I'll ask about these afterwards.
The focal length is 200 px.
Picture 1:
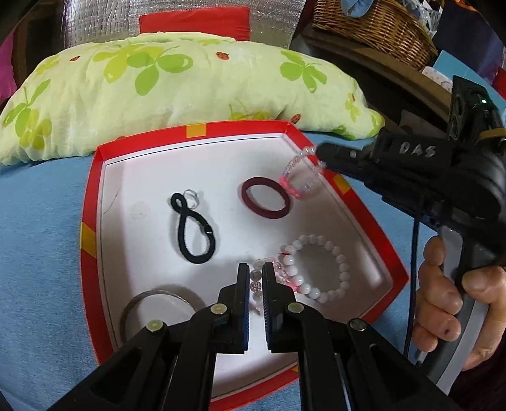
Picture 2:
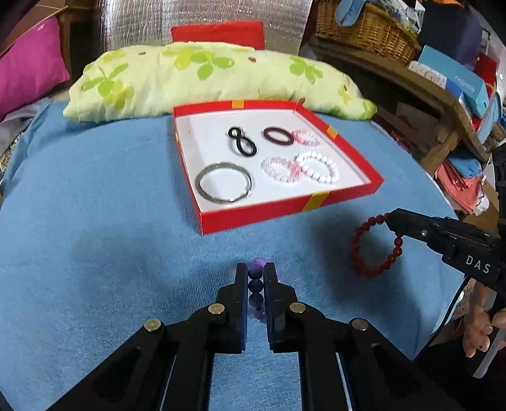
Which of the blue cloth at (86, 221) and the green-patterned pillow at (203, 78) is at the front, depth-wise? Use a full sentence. From the camera's viewpoint, the closer of the blue cloth at (86, 221) and the green-patterned pillow at (203, 78) is the blue cloth.
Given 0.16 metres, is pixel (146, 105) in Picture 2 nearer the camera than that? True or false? false
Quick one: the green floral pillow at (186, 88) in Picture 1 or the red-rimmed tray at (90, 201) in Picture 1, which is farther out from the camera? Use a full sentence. Measured from the camera, the farther of the red-rimmed tray at (90, 201) in Picture 1 and the green floral pillow at (186, 88) in Picture 1 is the green floral pillow.
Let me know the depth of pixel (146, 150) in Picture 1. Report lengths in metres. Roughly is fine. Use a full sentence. Judging by eye, pixel (146, 150) in Picture 1 is 0.22 metres from the camera.
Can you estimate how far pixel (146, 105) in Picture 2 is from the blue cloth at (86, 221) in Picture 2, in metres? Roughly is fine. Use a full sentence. A straight line from the blue cloth at (86, 221) in Picture 2 to pixel (146, 105) in Picture 2 would be 0.26 metres long.
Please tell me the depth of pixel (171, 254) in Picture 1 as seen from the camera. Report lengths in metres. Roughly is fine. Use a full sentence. Pixel (171, 254) in Picture 1 lies at roughly 0.15 metres from the camera.
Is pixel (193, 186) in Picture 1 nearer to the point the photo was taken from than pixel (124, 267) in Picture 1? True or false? false
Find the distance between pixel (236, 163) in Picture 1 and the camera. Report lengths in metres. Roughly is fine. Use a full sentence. Measured from the camera, pixel (236, 163) in Picture 1 is 0.24 metres away.
